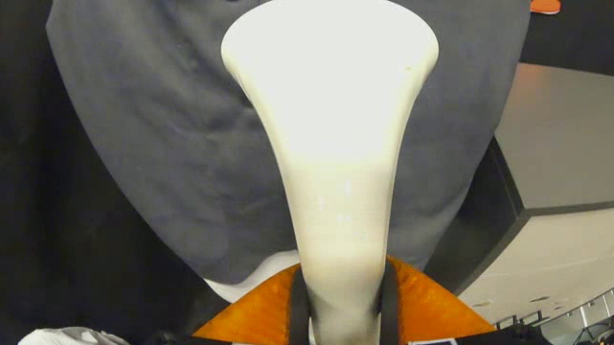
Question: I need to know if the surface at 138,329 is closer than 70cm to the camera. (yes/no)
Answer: No.

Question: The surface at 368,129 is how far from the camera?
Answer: 11.9cm.

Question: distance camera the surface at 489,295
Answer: 39.7cm.

